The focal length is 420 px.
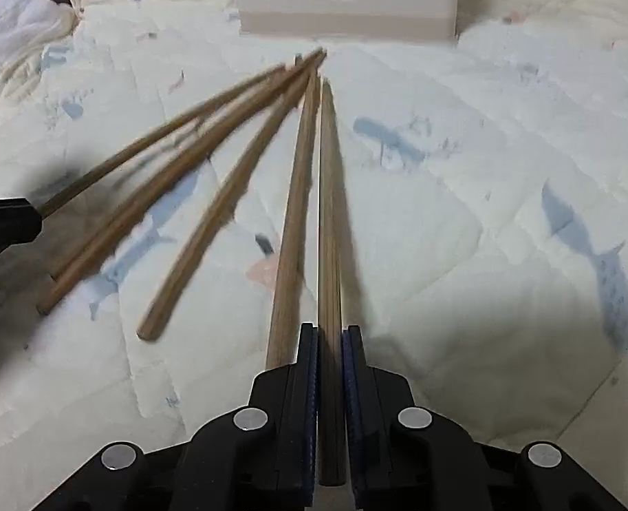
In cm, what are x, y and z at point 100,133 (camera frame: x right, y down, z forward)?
(-15.1, -8.4, 26.4)

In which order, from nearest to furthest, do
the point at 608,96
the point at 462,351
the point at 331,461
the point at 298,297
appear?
the point at 331,461
the point at 462,351
the point at 298,297
the point at 608,96

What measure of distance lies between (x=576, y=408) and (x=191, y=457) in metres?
0.125

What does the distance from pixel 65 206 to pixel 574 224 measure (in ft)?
0.891

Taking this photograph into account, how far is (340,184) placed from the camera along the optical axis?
0.661ft

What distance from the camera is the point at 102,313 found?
0.549 feet

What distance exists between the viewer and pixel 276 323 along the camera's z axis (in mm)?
154

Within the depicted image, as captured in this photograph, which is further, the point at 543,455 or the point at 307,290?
the point at 307,290

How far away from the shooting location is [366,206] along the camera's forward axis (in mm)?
191

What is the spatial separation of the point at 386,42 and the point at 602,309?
258 millimetres

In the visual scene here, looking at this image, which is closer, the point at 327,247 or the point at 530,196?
the point at 327,247

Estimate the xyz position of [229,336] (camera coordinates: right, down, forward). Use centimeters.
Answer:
(-3.2, 3.1, 15.6)

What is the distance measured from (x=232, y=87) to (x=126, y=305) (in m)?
0.179

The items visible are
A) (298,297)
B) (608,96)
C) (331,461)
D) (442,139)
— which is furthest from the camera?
(608,96)

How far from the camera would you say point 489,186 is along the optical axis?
19.1 cm

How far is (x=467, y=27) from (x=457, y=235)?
10.03 inches

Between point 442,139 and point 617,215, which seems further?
point 442,139

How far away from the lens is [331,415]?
116 mm

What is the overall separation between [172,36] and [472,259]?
36.1cm

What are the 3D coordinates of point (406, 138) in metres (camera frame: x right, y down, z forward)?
(0.050, -0.063, 0.220)

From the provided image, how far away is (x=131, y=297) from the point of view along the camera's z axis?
6.75 inches

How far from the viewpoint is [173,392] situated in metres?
0.143

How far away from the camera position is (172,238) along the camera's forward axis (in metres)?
0.190
